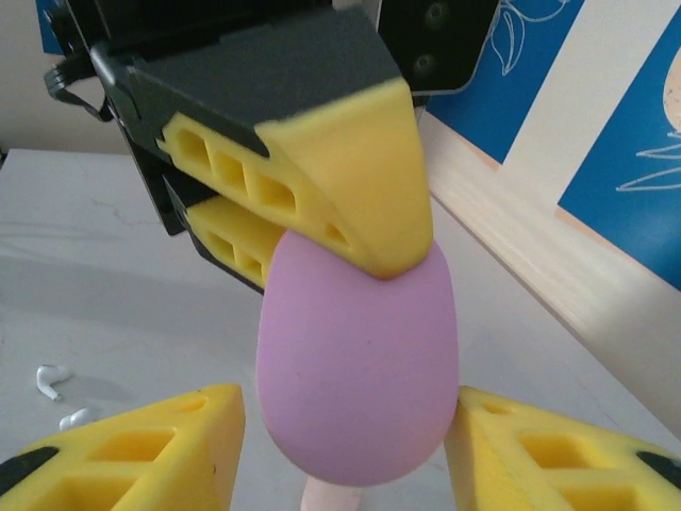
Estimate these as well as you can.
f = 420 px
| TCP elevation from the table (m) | 0.255 |
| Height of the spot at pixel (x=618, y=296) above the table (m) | 0.075 |
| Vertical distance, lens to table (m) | 0.334 |
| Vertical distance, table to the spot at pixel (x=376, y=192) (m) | 0.301 |
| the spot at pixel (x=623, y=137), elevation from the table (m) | 0.243 |
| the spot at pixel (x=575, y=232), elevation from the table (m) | 0.108 |
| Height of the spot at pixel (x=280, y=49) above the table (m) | 0.316 |
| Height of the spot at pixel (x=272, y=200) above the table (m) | 0.290 |
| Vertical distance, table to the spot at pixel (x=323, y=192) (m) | 0.300 |
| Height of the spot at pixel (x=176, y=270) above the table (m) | 0.000 |
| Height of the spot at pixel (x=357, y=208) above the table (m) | 0.298 |
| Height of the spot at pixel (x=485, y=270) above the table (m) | 0.000 |
